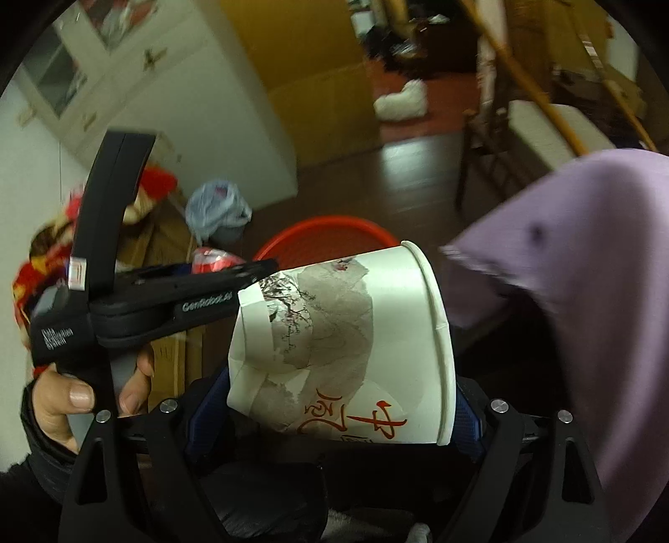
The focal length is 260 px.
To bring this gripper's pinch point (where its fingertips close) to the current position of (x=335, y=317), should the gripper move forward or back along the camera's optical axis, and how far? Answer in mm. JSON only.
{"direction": "back", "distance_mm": 33}

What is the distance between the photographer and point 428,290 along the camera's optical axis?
90 mm

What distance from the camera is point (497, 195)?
0.597 meters

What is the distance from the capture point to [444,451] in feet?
1.845

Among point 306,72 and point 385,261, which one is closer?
point 385,261

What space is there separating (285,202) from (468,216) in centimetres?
83.9

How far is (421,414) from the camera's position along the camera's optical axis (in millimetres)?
75

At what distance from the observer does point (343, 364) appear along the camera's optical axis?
0.090 m

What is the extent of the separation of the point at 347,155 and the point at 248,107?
67.9 cm

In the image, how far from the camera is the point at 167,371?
0.692 meters

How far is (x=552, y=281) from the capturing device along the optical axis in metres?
0.105

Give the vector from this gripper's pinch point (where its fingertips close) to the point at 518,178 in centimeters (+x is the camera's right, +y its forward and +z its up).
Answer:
(42.5, 32.7, 28.4)

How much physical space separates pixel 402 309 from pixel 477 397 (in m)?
0.044

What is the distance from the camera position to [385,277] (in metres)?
0.097

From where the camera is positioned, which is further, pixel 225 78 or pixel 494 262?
pixel 225 78

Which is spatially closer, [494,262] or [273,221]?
[494,262]

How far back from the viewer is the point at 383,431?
0.077 m

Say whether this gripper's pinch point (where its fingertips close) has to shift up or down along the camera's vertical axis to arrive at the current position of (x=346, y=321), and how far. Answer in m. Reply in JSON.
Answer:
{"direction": "up", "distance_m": 0.023}

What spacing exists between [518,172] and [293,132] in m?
1.160

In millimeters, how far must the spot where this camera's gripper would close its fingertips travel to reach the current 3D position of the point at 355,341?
41

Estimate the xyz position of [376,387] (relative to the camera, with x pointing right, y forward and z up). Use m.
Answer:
(0.014, 0.083, -0.035)

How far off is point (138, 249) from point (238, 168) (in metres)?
0.546

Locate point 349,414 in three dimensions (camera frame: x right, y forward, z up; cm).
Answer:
(0.5, 8.1, -4.5)

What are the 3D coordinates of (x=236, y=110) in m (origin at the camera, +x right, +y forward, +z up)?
(-0.374, 0.744, 0.646)

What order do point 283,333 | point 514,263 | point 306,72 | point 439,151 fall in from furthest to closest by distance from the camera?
1. point 439,151
2. point 306,72
3. point 514,263
4. point 283,333

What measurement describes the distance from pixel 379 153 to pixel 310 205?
506 mm

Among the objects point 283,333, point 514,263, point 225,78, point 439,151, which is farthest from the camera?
point 439,151
